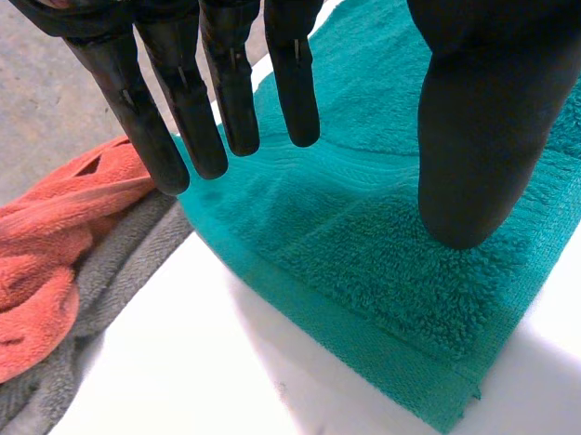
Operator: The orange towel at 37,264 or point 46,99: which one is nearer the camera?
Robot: the orange towel at 37,264
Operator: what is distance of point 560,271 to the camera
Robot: 112 mm
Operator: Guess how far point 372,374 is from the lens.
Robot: 120 mm
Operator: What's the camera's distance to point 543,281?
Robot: 112 mm
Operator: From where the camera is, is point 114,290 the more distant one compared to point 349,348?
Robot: yes
